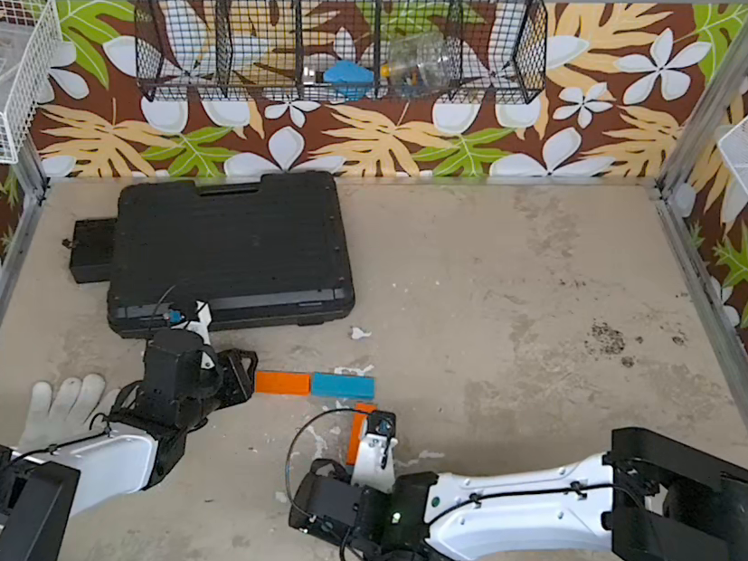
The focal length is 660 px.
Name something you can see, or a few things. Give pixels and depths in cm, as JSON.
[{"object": "teal block", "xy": [326, 384], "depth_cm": 97.9}, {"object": "black wire basket", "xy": [261, 25], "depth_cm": 98.2}, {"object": "blue object in basket", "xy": [352, 78], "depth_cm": 97.1}, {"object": "black plastic tool case", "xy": [275, 252], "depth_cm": 102.9}]
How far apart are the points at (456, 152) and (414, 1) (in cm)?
35.0
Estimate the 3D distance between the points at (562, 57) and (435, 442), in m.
0.64
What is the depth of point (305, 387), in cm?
95.2
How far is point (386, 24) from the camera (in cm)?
99.1
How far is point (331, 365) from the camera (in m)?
0.99
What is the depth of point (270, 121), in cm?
117.4
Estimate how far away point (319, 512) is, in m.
0.64
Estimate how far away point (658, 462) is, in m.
0.48
